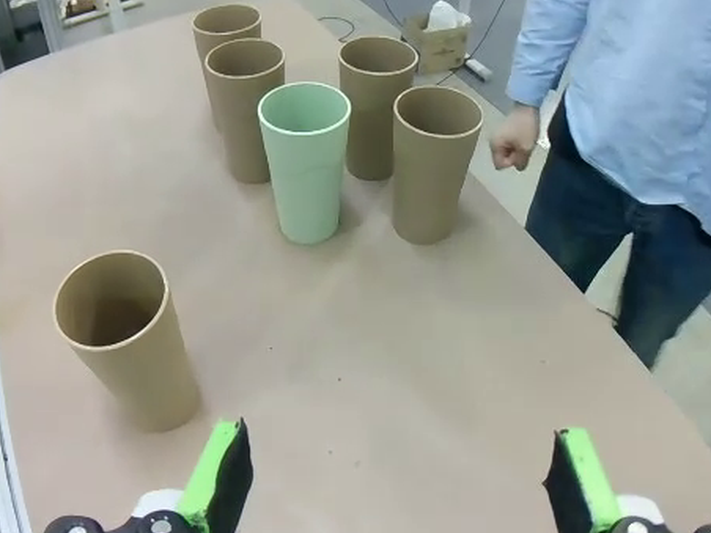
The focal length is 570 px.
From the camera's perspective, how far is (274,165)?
1.785 ft

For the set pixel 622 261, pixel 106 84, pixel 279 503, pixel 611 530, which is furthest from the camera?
pixel 622 261

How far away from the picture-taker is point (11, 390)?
495mm

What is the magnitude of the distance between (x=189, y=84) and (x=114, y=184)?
0.242 m

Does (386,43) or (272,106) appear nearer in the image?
(272,106)

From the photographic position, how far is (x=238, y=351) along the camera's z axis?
1.769 ft

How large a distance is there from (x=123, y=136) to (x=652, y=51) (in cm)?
69.5

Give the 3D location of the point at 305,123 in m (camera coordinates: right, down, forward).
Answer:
(-0.052, -0.149, 0.572)

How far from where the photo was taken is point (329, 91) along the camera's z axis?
1.786ft

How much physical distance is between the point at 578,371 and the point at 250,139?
0.438m

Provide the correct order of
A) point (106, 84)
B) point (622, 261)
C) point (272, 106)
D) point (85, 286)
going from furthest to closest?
point (622, 261), point (106, 84), point (272, 106), point (85, 286)

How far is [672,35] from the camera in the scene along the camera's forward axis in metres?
0.496

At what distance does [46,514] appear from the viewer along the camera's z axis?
0.420m

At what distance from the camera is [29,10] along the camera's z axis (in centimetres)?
243.5

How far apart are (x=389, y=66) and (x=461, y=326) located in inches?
12.01

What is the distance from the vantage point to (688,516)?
42.8 centimetres

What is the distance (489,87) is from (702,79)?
2.218 metres

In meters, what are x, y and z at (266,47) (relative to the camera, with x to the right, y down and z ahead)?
(-0.102, -0.251, 0.609)

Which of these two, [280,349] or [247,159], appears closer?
[280,349]

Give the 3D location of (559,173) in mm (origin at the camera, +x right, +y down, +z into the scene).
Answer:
(305, -138, 799)

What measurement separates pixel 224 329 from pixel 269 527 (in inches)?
8.09

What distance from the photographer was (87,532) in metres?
0.077

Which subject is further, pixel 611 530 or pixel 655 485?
pixel 655 485
